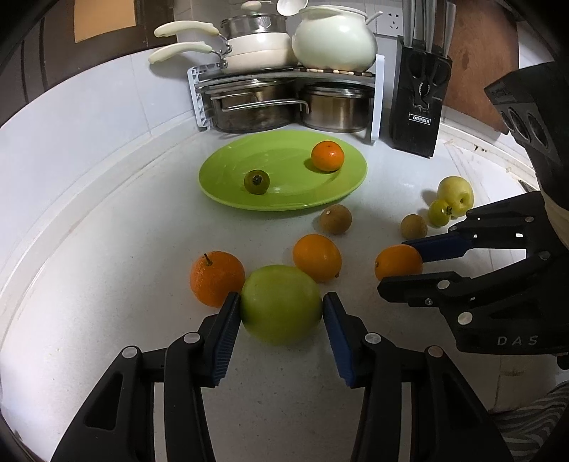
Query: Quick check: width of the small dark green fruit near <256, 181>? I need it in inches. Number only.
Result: 1.1
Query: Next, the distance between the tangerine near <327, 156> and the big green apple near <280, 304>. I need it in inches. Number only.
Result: 8.0
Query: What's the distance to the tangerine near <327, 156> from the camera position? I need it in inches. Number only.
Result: 9.7
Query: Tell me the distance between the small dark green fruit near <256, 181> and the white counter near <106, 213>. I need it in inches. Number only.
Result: 10.0
